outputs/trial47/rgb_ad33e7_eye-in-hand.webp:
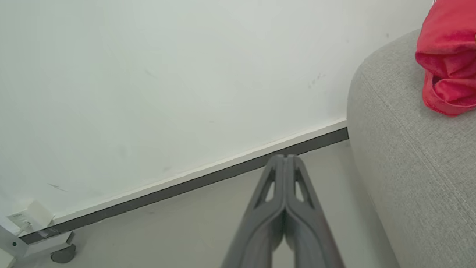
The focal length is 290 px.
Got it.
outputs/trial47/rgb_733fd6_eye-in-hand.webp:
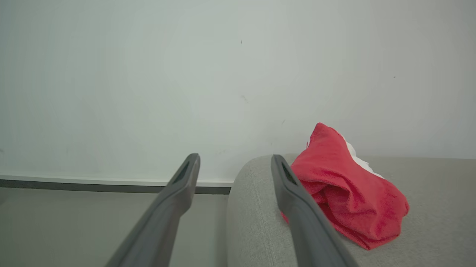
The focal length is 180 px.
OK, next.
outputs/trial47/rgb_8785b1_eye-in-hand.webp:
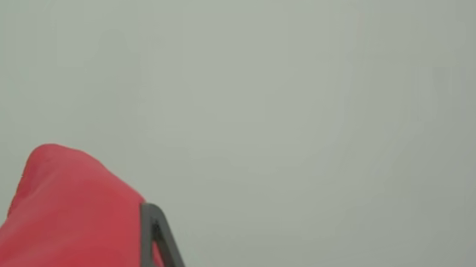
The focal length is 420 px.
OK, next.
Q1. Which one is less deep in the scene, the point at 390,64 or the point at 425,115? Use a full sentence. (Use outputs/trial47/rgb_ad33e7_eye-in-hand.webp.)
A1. Of the point at 390,64 and the point at 425,115, the one in front from the camera's view is the point at 425,115.

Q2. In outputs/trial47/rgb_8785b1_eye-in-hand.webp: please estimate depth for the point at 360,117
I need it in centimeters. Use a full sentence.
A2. The camera sees the point at 360,117 at a depth of 59 cm.

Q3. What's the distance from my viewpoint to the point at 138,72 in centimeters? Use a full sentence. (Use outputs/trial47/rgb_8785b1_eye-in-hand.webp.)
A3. The point at 138,72 lies at roughly 62 cm from the camera.

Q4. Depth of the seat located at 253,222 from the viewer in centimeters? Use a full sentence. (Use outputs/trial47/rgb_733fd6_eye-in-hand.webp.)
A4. The range from the camera to the seat located at 253,222 is 30 cm.

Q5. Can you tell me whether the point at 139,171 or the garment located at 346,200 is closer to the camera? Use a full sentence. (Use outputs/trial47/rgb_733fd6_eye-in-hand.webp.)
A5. Checking the point at 139,171 against the garment located at 346,200, the one with less depth is the garment located at 346,200.

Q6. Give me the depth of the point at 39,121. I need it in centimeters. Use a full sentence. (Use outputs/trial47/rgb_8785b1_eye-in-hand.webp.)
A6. Along the camera's viewing axis, the point at 39,121 is 65 cm out.

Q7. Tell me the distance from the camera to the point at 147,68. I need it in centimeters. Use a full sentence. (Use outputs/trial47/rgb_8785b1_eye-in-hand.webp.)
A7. The picture puts the point at 147,68 at a depth of 62 cm.

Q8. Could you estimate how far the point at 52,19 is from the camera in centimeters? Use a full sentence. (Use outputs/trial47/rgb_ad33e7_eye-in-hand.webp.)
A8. The camera's distance to the point at 52,19 comes out to 67 cm.

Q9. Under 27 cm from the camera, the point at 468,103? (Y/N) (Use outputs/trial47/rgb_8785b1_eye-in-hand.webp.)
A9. N

